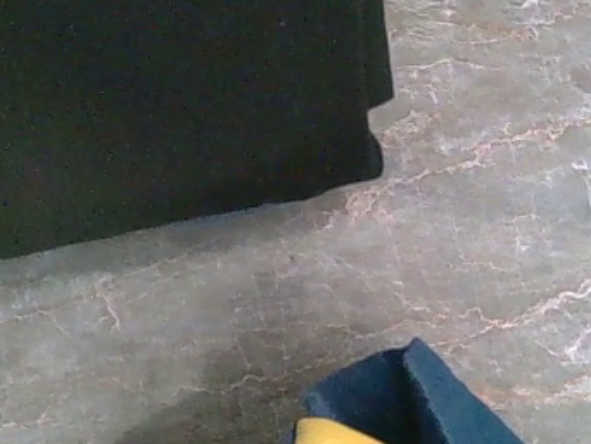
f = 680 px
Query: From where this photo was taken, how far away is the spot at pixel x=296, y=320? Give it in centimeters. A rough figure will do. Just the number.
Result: 28
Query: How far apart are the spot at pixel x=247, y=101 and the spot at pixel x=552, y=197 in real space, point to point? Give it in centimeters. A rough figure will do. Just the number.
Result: 15
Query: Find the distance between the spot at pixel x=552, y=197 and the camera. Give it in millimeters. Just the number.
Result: 290
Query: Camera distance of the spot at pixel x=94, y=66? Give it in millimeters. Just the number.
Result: 195
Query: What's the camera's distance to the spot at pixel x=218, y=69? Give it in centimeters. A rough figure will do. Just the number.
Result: 20
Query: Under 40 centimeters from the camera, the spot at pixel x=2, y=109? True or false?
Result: true
